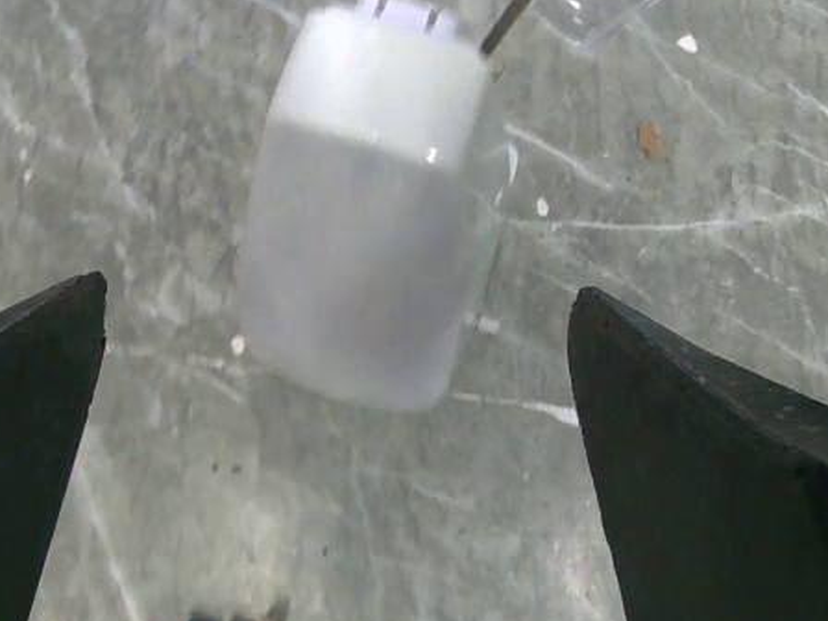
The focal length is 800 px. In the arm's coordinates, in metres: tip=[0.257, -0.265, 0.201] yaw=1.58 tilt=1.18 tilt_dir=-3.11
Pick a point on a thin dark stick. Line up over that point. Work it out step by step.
Thin dark stick: at (514, 12)
Spot straight below the gripper: (368, 382)
Gap right in the picture ~ 0.067 m
Gap up in the picture ~ 0.169 m
Picture right, in the arm's axes = (cos(yaw), sin(yaw)) = (cos(1.58), sin(1.58)) = (-0.009, 1.000)
Picture up, in the arm's axes = (-sin(yaw), cos(yaw)) = (-1.000, -0.009)
Move = gap right * picture right + gap up * picture up = 0.067 * (-0.009, 1.000) + 0.169 * (-1.000, -0.009) = (-0.170, 0.065) m
Goal = tip + move = (0.257, -0.265) + (-0.170, 0.065) = (0.087, -0.200) m
Length of the move = sqrt((-0.170)**2 + 0.065**2) = 0.182 m
Lined up to begin with (within 0.02 m)? 0.182 >= 0.02, so no
